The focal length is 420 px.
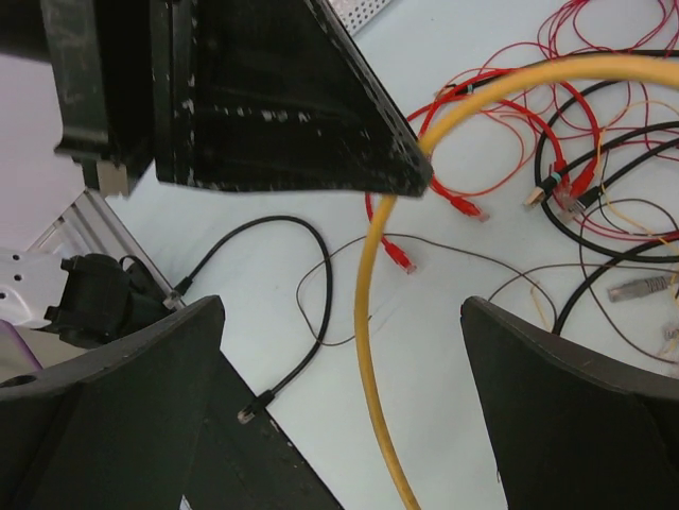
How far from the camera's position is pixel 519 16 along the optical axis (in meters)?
0.510

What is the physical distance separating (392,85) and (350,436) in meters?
0.421

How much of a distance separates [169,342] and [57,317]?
343 millimetres

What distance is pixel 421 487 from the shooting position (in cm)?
35.6

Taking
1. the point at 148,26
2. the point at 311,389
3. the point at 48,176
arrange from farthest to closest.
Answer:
the point at 48,176
the point at 311,389
the point at 148,26

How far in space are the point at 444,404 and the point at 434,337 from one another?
0.062 metres

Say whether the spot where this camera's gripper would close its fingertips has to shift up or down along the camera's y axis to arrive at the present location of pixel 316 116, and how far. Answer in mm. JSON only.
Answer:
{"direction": "up", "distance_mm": 59}

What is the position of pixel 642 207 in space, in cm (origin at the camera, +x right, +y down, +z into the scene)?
(27.5, -4.6, 37.8)

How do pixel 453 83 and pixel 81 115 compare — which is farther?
pixel 453 83

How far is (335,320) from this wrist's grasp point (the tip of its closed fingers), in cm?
29.6

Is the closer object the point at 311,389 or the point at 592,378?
the point at 592,378

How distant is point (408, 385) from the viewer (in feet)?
1.284

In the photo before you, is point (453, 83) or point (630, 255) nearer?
point (630, 255)

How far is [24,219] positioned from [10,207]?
28 mm

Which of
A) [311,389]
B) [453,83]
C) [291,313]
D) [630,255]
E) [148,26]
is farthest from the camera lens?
[453,83]

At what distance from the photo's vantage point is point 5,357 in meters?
0.588

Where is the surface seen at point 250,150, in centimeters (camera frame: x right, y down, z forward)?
(-2.9, -3.3, 12.7)

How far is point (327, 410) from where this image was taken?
0.409 m

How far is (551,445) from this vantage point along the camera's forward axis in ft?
0.278

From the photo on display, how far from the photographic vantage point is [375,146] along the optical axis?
5.21 inches

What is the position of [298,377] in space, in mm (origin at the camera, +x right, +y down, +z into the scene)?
(-47, 125, 431)

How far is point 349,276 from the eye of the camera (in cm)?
45.5

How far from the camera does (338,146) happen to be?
5.14 inches

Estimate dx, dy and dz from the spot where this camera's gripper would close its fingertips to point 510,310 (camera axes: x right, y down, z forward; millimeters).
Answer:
(157, 33, 236)

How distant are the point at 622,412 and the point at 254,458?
41.3 cm

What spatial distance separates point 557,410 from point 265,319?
41.2 centimetres

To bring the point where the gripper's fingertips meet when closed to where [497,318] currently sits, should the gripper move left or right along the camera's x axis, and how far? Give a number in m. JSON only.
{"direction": "right", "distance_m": 0.044}
